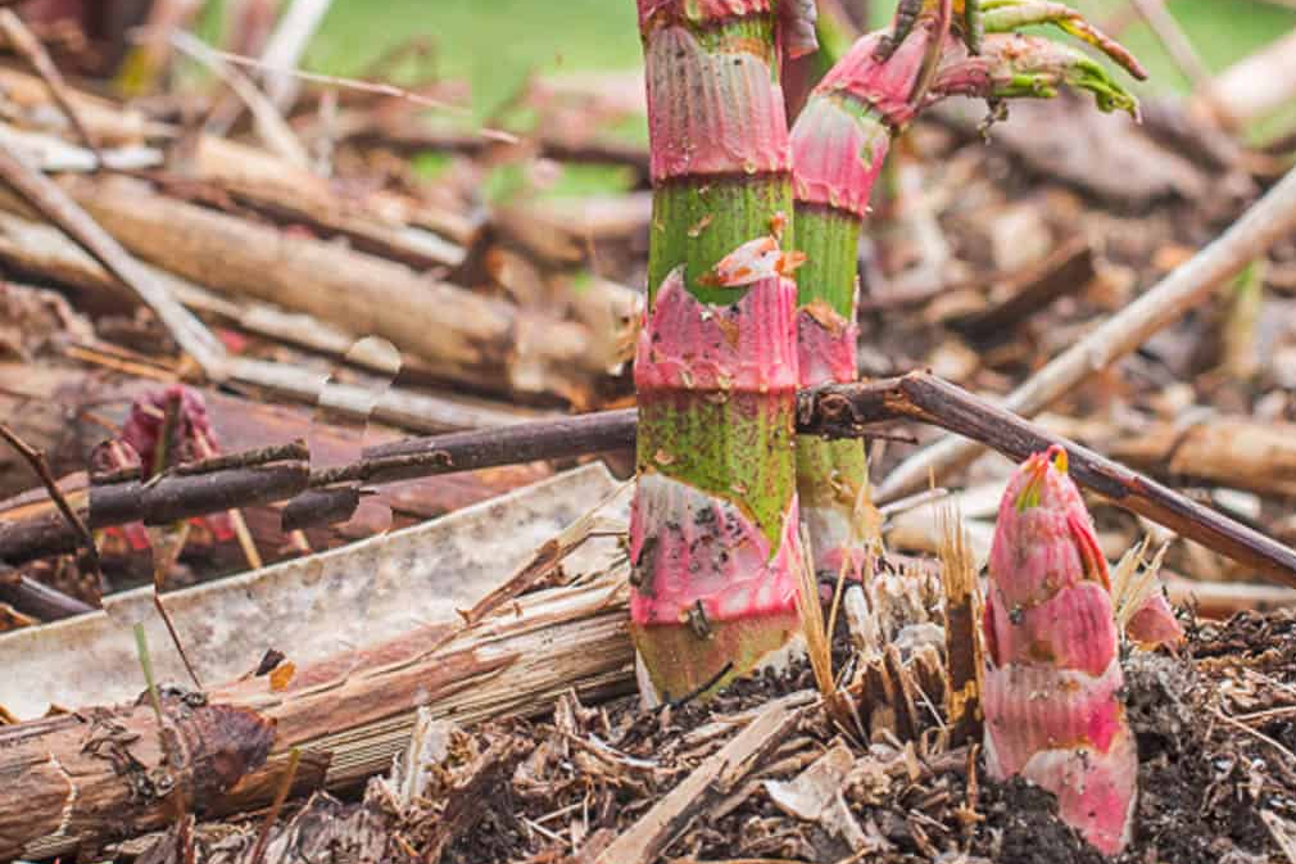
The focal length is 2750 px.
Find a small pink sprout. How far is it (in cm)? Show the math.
Location: (1055, 657)
Opposite edges: (1031, 457), (1092, 846)
Size in pixels = sqrt((1092 - 1031)^2 + (846 - 457)^2) = 394 px
Physical size: about 6.2 cm
Distance = focal length * physical size / size in pixels = 2750 * 6.2 / 394 = 43.3 cm
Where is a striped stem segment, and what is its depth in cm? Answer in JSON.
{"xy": [702, 120], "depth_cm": 45.9}
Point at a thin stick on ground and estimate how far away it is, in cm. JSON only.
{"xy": [1134, 497], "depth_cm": 46.3}
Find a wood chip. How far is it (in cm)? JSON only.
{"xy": [699, 792], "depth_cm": 45.1}
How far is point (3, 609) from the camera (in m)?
0.537
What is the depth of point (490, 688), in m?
0.489
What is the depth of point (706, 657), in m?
0.470
